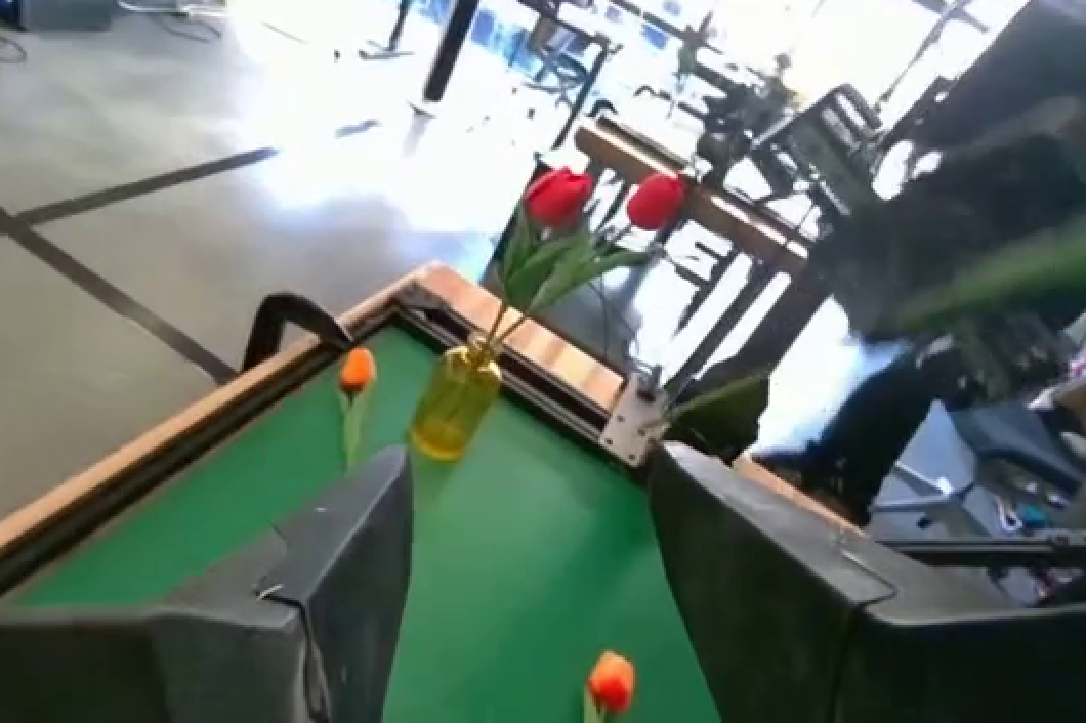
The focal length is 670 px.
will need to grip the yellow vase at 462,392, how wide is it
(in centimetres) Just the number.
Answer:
6.0
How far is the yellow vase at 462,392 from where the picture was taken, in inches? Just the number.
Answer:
24.1
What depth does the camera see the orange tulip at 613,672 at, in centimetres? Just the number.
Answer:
50.5
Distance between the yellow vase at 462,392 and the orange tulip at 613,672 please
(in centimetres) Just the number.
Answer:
26.4
